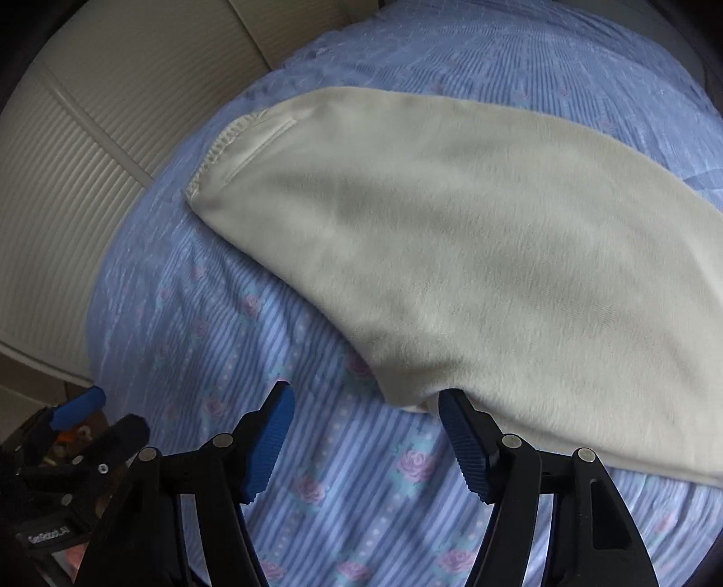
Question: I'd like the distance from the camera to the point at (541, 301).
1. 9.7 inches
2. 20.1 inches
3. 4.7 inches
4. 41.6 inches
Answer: 3

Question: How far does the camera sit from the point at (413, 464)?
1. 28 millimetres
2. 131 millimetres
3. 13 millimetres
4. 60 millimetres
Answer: 2

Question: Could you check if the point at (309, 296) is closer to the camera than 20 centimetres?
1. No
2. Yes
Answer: 2

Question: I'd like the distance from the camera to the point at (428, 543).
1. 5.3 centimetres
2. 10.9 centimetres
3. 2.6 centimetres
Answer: 2

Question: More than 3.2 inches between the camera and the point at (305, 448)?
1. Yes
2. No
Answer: 1

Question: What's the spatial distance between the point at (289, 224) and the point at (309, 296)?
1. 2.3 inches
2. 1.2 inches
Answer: 1

